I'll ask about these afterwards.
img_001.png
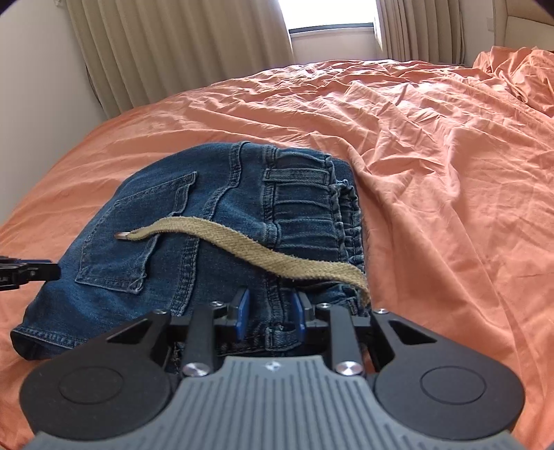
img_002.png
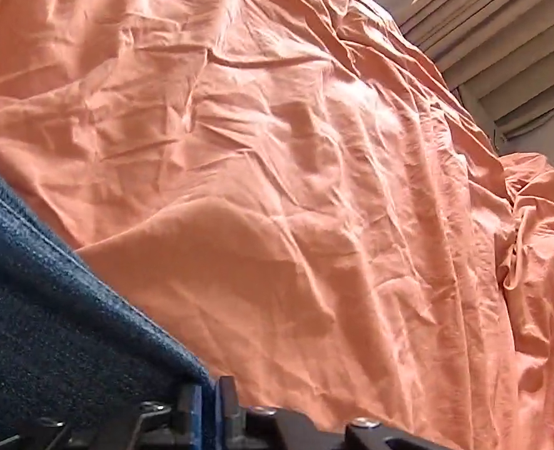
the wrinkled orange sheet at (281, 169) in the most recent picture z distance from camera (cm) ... 35
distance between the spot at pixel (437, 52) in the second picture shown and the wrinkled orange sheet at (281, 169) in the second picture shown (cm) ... 144
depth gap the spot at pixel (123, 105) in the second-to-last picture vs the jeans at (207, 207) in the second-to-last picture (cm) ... 134
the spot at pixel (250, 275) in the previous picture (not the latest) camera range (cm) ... 17
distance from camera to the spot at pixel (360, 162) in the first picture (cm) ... 26
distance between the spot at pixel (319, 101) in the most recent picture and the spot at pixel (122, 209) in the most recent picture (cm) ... 27
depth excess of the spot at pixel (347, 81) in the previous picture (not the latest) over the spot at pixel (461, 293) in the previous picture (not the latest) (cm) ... 42
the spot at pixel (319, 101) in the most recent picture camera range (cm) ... 45
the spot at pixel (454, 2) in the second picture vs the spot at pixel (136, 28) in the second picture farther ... spot at pixel (454, 2) in the second picture
